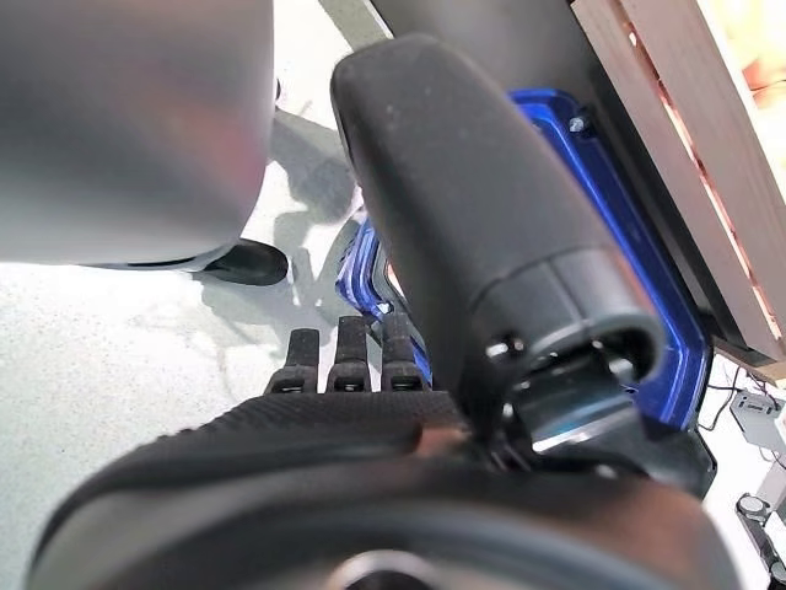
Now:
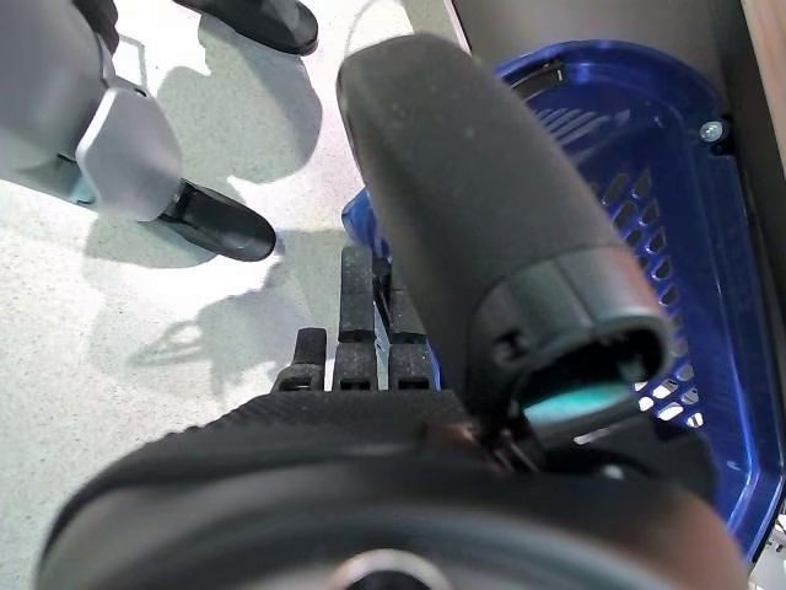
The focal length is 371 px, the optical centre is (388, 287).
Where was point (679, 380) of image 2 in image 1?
hidden
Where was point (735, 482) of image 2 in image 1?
[668, 372]
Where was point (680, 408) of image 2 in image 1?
hidden
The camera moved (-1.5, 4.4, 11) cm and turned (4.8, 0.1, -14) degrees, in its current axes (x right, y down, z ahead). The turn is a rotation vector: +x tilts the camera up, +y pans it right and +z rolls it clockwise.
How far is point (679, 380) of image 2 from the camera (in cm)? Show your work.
In image 1: hidden, so can't triangulate
Depth ~ 36.3 cm
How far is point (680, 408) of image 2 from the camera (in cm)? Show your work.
In image 1: hidden, so can't triangulate
Depth ~ 37.2 cm
